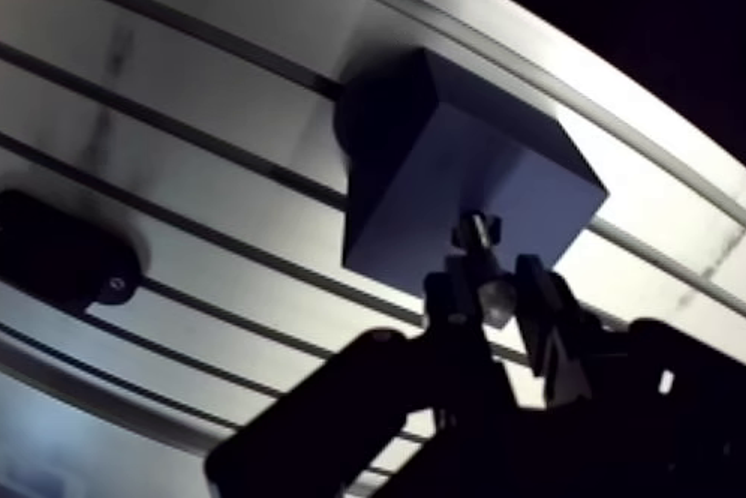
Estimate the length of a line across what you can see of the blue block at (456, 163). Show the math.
Actual size ≈ 9.4 cm
Edge pixels: (349, 188), (568, 138)
Size in pixels = √((568 − 349)² + (188 − 138)²) = 225 px
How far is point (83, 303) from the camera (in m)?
0.29
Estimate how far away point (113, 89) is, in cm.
24.6
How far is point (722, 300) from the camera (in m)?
0.33
